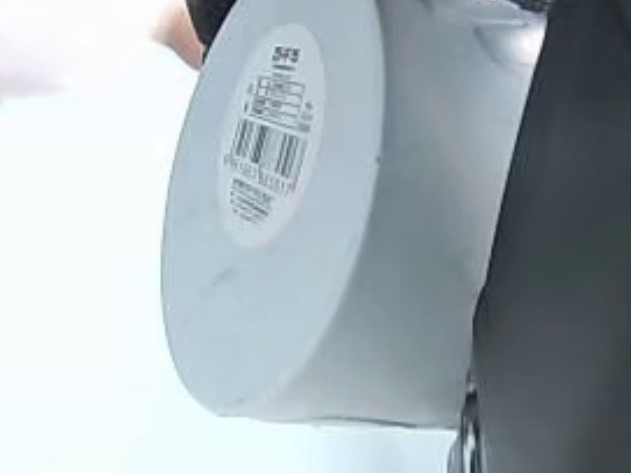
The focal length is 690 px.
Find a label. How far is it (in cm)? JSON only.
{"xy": [273, 129], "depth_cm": 9.0}
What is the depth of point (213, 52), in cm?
10.5
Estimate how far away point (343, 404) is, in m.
0.08
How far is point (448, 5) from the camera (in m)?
0.09
